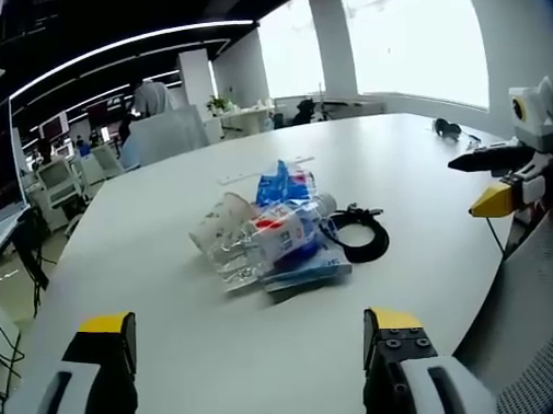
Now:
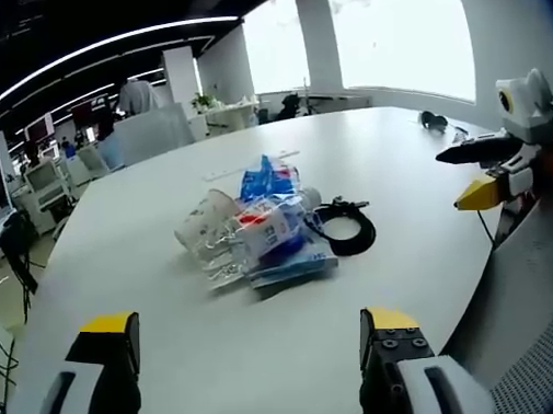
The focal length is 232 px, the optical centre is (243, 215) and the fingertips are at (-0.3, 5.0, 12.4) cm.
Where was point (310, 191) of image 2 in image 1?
[326, 197]
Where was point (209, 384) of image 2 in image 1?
[218, 386]
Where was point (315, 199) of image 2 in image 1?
[331, 206]
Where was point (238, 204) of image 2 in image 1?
[254, 208]
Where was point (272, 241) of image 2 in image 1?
[287, 246]
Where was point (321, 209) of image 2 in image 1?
[336, 216]
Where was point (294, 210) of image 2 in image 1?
[309, 216]
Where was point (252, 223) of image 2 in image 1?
[269, 227]
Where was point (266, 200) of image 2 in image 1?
[283, 205]
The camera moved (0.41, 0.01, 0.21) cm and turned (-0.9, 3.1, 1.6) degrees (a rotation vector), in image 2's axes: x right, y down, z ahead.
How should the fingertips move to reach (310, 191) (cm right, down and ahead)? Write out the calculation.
Same point in image 1: (326, 197)
Lens distortion: small
Without the rotation = (326, 197) rotated by (0.9, -3.1, -1.6) degrees = (312, 192)
Disparity in x = 312 − 310 = 2 px, too small to triangulate
Estimated depth ≈ 29.5 cm
Right of the camera ≈ 8.8 cm
Down from the camera ≈ -3.2 cm
From the fingertips = (right, down, depth) − fingertips = (8.8, -3.2, 29.5) − (-0.3, 5.0, 12.4) = (9.1, -8.2, 17.1) cm
Between the fingers? no
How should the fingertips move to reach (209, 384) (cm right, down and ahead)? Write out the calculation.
Same point in image 1: (218, 386)
Lens distortion: too large to triangulate
Estimated depth ≈ 16.3 cm
Right of the camera ≈ -2.9 cm
Down from the camera ≈ 14.9 cm
From the fingertips = (right, down, depth) − fingertips = (-2.9, 14.9, 16.3) − (-0.3, 5.0, 12.4) = (-2.6, 9.9, 3.9) cm
Between the fingers? no
